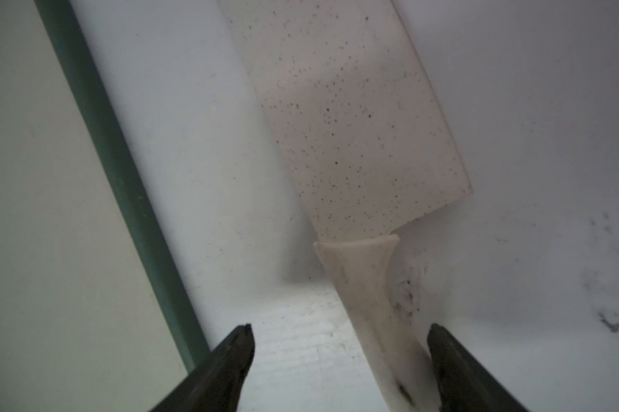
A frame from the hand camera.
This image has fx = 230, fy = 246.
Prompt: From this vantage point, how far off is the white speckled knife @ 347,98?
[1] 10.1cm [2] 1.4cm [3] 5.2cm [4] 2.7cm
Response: [1]

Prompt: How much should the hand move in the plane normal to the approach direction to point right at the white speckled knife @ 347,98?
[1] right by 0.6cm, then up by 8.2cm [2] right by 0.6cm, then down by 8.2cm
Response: [1]

